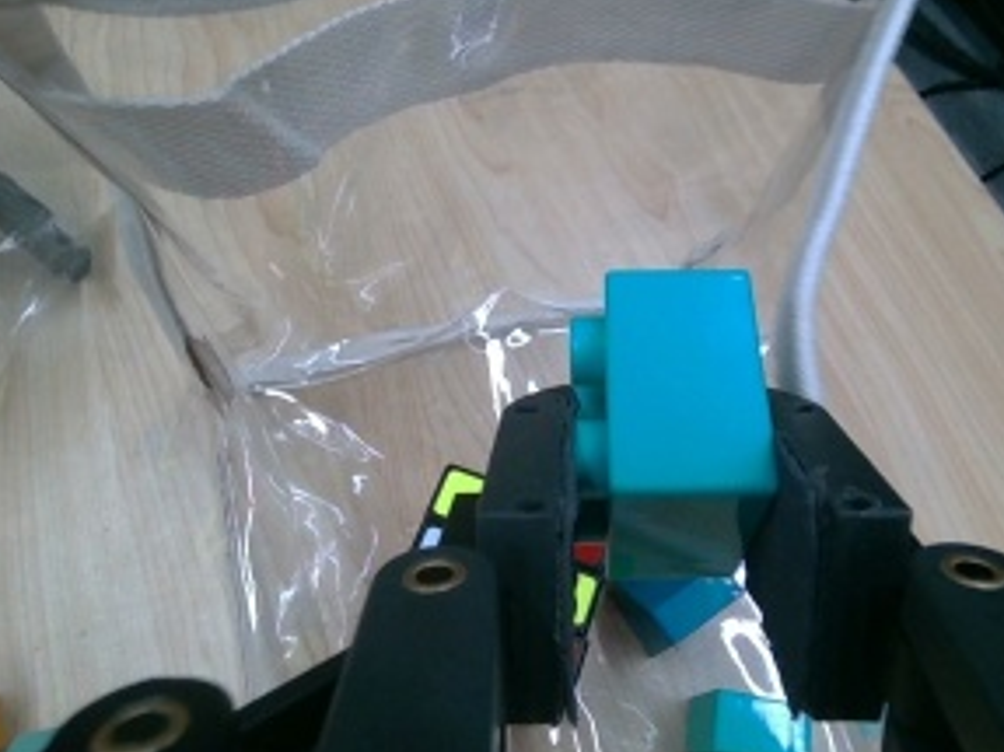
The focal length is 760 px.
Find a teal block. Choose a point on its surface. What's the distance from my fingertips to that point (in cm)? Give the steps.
Where the fingertips would meet: pixel (653, 454), depth ≈ 11.2 cm
Teal block: pixel (746, 736), depth ≈ 23.4 cm
Ahead = object depth − fingertip depth = 23.4 − 11.2 = 12.2 cm
Right of the fingertips ≈ 3.9 cm
Down from the fingertips ≈ 9.6 cm
Straight-line distance = √(ahead² + right² + down²) = √(12.2² + 3.9² + 9.6²) = 16.0 cm
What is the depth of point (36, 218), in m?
0.28
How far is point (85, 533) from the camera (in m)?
0.26
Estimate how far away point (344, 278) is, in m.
0.32
